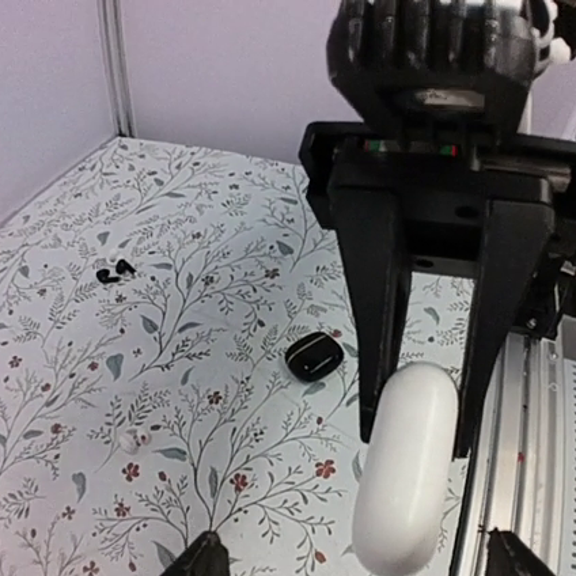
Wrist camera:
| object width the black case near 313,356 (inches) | 2.1 |
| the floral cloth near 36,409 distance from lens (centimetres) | 37.2 |
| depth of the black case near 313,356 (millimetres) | 437 |
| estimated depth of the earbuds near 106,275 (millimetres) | 499 |
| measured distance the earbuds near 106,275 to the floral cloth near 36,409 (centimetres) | 19.0 |
